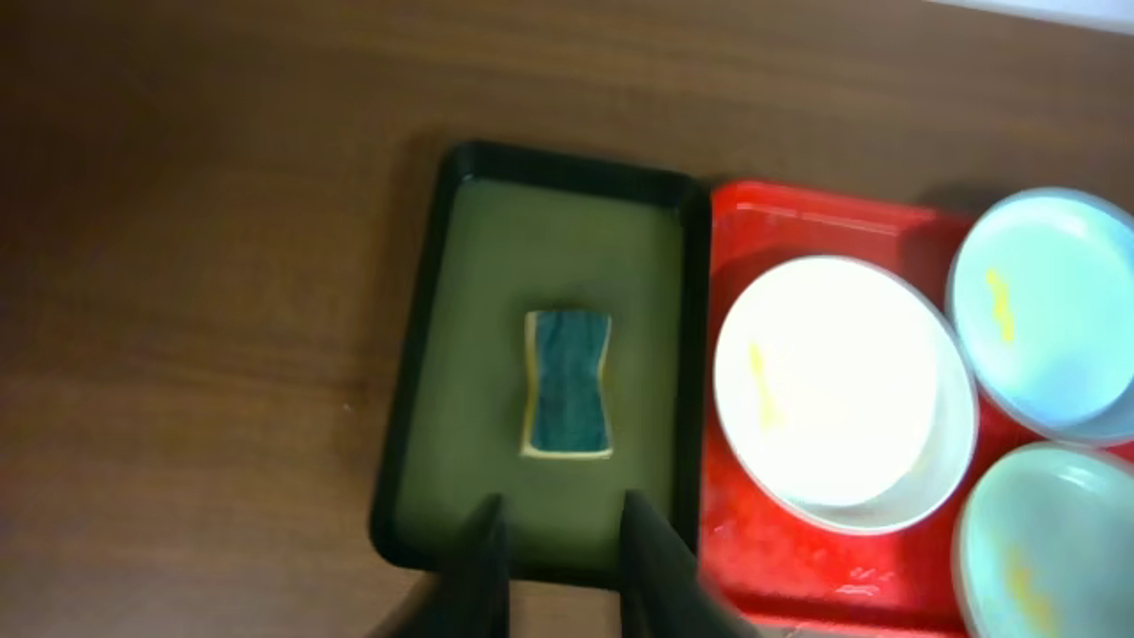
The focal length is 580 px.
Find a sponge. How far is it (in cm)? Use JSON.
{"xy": [564, 334], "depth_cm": 36.6}
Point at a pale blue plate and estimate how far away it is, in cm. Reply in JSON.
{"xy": [1040, 284], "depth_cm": 44.4}
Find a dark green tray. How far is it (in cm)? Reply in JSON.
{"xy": [486, 167], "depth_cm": 41.0}
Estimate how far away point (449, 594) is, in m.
0.063
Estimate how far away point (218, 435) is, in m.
0.352
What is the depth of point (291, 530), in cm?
34.1
